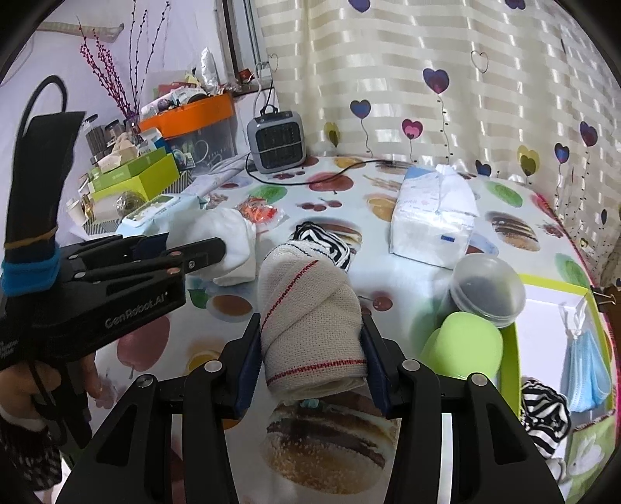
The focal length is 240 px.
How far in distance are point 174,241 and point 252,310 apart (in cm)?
10.6

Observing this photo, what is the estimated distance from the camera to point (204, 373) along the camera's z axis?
0.232 feet

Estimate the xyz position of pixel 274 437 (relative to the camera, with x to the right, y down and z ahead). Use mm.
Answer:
(-25, 129, 137)

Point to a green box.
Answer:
(516, 337)

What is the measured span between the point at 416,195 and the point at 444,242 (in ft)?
0.19

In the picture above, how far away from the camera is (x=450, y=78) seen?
1.111ft

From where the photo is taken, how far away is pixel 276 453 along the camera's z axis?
127mm

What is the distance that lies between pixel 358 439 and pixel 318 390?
0.09 meters

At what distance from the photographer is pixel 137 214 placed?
293 mm

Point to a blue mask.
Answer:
[586, 368]

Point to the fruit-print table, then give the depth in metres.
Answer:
(330, 446), 0.129 metres

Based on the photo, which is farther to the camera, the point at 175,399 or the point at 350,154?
the point at 350,154

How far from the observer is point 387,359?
0.08 m

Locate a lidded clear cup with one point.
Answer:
[484,291]

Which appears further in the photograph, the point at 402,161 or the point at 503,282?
the point at 402,161

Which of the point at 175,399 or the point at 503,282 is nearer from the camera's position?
the point at 175,399

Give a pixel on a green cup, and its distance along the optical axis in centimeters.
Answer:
(461,344), 11.3 centimeters

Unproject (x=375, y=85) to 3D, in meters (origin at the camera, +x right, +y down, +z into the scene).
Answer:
(0.145, -0.377, 0.399)

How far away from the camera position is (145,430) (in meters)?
0.04

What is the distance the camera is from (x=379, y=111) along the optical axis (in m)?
0.44

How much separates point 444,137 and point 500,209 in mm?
236

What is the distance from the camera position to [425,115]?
16.51 inches
